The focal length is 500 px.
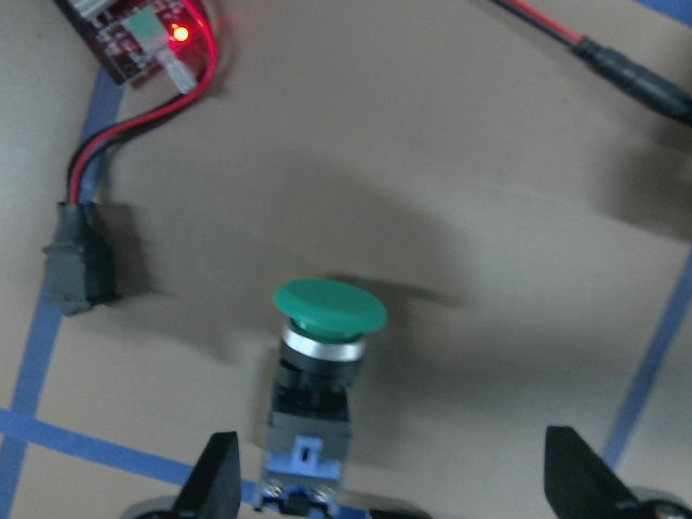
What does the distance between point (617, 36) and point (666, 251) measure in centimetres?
8.8

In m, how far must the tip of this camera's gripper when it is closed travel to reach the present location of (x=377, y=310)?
0.04

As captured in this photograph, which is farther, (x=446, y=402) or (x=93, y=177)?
(x=446, y=402)

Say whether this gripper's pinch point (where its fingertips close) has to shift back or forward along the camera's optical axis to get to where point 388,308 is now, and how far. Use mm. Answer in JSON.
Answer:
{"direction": "forward", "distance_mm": 42}

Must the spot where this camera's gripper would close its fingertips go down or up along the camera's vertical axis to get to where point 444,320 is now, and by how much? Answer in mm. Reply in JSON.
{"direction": "up", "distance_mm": 33}

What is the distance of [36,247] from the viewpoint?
0.19 metres

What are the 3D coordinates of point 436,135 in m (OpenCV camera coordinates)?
(0.033, -0.048, 0.192)

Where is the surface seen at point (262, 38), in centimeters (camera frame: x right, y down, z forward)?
(-3.1, -8.1, 18.1)

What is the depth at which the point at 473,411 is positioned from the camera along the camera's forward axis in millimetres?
212

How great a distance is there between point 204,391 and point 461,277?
0.11 metres

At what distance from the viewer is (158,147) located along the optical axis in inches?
7.25

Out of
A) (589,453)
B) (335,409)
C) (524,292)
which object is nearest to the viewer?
(589,453)

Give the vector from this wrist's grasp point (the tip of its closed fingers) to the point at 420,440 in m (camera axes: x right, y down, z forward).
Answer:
(0.018, 0.018, 0.052)

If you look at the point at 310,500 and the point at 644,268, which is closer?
the point at 310,500

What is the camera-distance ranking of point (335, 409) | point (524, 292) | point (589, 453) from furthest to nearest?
point (524, 292)
point (335, 409)
point (589, 453)

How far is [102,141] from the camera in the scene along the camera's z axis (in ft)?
0.59

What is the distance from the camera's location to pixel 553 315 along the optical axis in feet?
0.68

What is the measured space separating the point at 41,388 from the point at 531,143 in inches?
8.41

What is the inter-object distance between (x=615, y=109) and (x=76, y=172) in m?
0.20

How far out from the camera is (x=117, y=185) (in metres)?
0.18

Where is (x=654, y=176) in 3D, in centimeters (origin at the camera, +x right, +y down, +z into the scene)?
(12.3, -3.4, 20.1)

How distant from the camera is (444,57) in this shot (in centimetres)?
18.8

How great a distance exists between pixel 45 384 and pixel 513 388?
188 mm

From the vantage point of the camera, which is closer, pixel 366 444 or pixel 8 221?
pixel 8 221

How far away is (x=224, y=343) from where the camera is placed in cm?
19.9

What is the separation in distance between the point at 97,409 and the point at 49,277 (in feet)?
0.19

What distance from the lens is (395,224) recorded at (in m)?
0.20
